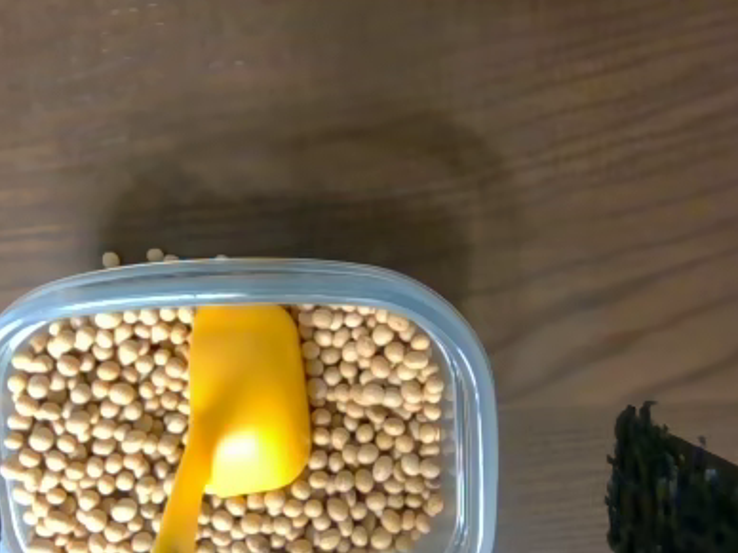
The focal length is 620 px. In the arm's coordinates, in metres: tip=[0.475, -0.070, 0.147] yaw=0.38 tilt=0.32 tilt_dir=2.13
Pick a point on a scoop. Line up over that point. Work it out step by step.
Scoop: pixel (250, 424)
Spot straight below the gripper: (299, 348)
Error right in the picture ≈ -0.014 m
Error up in the picture ≈ -0.018 m
Picture right, in the arm's axes = (cos(yaw), sin(yaw)) = (cos(0.38), sin(0.38)) = (0.929, 0.371)
Picture up, in the arm's axes = (-sin(yaw), cos(yaw)) = (-0.371, 0.929)
Move = error right × picture right + error up × picture up = -0.014 × (0.929, 0.371) + (-0.018) × (-0.371, 0.929) = (-0.006, -0.022) m
New position = tip + move = (0.475, -0.070) + (-0.006, -0.022) = (0.469, -0.092) m
Length of the move = √((-0.006)² + (-0.022)²) = 0.023 m
Lined up to begin with (within 0.02 m)? 0.023 ≥ 0.02, so no
